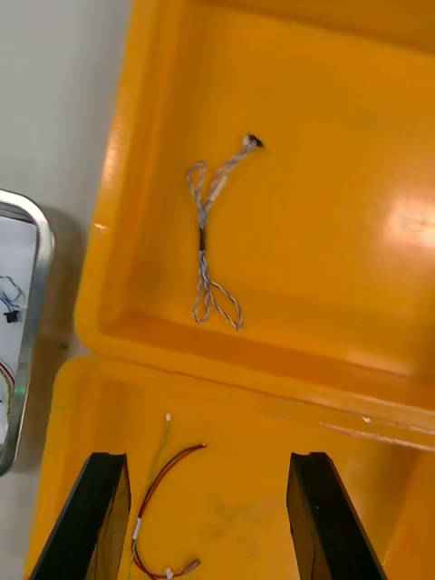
distance from camera to pixel (230, 22) - 28.9 cm.
3D distance between pixel (416, 360) and pixel (297, 157) - 20.9 cm.
measured depth of pixel (26, 258) - 31.8 cm.
depth to pixel (334, 353) - 32.1 cm.
